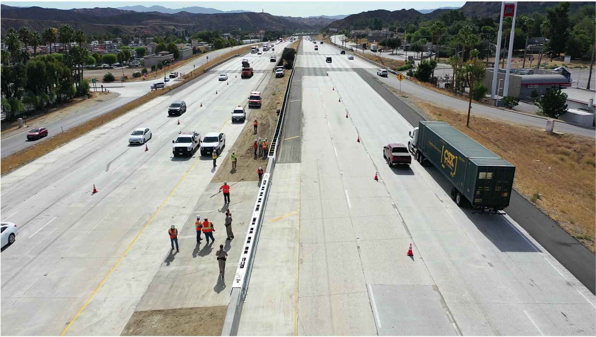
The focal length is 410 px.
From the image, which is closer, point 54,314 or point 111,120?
point 54,314

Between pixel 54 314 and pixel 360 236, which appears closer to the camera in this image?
pixel 54 314

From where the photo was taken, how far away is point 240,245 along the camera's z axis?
20.8m

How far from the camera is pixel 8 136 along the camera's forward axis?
54.3 m

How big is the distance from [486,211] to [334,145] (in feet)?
52.0

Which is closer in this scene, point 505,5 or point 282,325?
point 282,325

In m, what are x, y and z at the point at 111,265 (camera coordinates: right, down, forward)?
(-8.96, 4.68, 19.50)

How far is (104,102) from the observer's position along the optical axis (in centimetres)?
7794

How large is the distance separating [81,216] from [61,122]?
1742 inches

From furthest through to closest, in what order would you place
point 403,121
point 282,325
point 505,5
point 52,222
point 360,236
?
point 505,5 → point 403,121 → point 52,222 → point 360,236 → point 282,325

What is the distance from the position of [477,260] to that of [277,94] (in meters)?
51.5

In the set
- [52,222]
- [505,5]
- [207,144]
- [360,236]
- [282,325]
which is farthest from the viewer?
[505,5]

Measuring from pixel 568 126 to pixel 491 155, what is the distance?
34.7 meters

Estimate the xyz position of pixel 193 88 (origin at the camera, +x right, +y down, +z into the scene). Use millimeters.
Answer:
(-19650, -14973, 76250)

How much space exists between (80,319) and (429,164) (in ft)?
83.2

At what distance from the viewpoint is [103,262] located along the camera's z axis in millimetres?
19844

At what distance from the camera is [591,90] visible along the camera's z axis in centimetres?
7294

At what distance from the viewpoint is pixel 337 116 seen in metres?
47.8

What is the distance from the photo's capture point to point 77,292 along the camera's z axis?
685 inches

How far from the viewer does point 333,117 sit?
4734 cm

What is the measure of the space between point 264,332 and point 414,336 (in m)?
4.95

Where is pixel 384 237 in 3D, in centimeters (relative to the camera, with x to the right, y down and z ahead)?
(435, 345, 2034)

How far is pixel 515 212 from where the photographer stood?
23625mm
